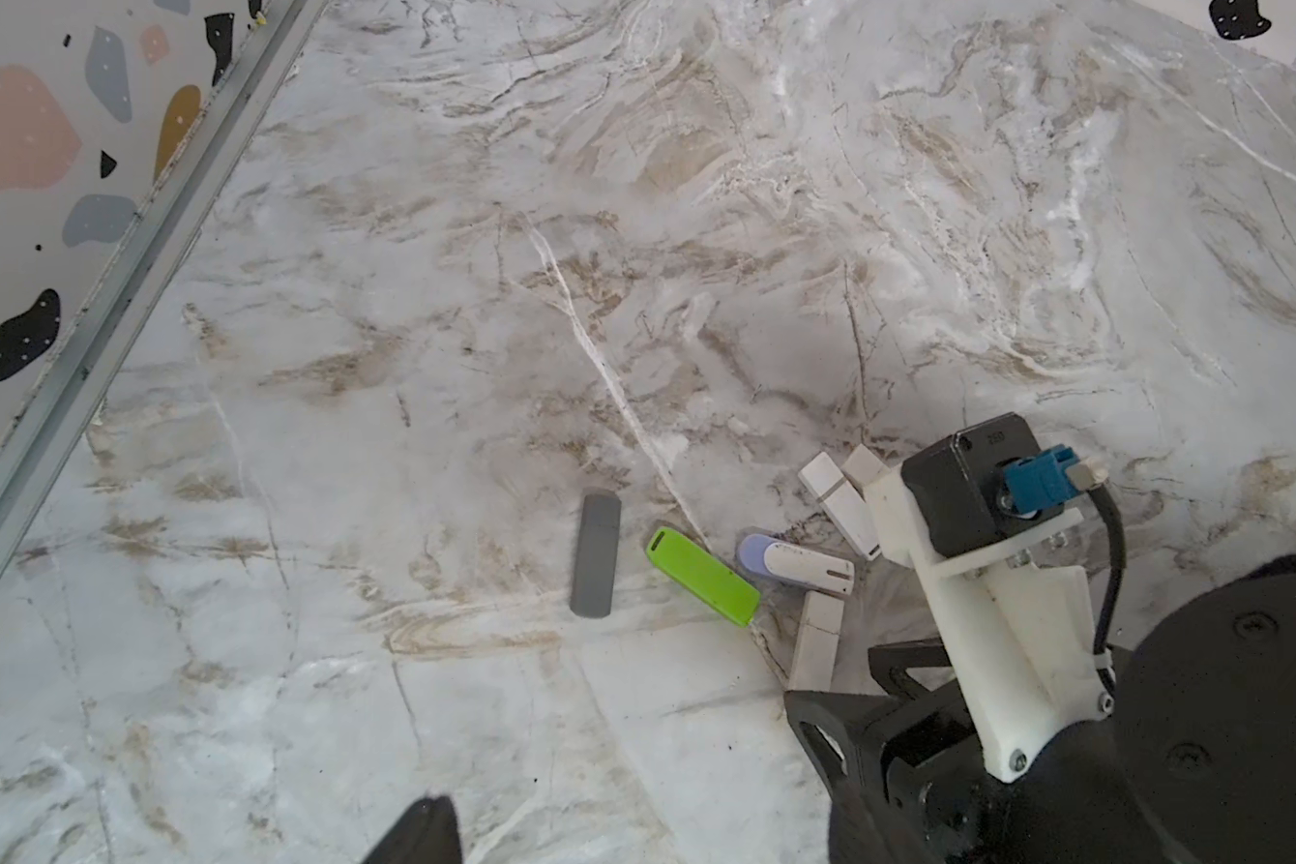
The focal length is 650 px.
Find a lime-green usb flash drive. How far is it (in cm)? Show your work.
Pixel: (674, 552)
Opposite edges: (652, 537), (754, 612)
Size in pixels = sqrt((754 - 652)^2 + (612 - 537)^2) = 127 px
Physical size: about 5.8 cm
Distance from the camera = focal length * physical size / size in pixels = 650 * 5.8 / 127 = 29.7 cm
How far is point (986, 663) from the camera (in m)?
0.189
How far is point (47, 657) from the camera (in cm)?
26.4
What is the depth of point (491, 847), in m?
0.272
